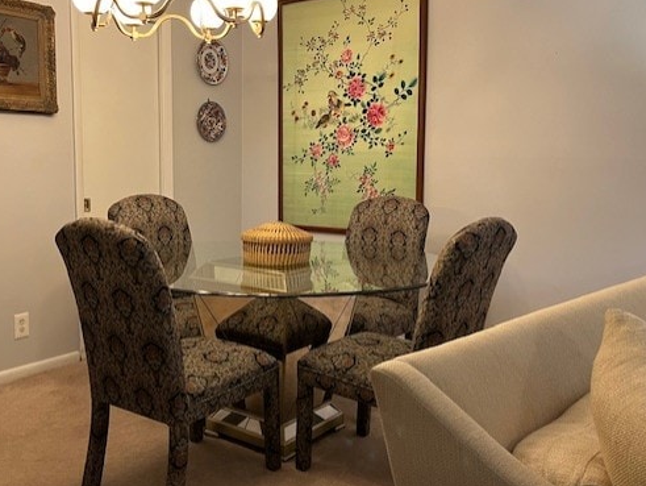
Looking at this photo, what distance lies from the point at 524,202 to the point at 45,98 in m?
2.48

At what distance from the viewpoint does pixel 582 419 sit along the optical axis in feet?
3.80

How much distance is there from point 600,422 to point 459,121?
105 inches

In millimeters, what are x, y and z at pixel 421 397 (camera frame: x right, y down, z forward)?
(149, 232, 985)

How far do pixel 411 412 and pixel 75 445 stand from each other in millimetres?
1958

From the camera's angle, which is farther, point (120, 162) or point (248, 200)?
point (248, 200)

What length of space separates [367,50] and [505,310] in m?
1.66

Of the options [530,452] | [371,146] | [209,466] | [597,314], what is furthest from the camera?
[371,146]

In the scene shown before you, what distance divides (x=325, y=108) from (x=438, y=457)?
3.17 metres

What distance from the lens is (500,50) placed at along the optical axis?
10.9 feet

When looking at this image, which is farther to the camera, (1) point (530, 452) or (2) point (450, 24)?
(2) point (450, 24)

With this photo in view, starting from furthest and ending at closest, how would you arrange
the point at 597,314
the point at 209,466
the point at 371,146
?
1. the point at 371,146
2. the point at 209,466
3. the point at 597,314

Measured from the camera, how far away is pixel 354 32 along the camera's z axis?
12.3 ft

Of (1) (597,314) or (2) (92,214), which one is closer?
(1) (597,314)

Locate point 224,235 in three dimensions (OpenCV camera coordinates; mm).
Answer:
(-674, -55, 4342)

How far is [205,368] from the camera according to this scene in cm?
209

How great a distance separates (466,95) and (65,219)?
223 centimetres

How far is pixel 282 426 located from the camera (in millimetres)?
2463

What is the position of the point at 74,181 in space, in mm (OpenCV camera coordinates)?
(-1313, -327, 3321)

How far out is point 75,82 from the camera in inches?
128

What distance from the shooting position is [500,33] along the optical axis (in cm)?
329

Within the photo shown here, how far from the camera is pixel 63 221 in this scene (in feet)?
10.9

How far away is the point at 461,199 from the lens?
3.53 metres
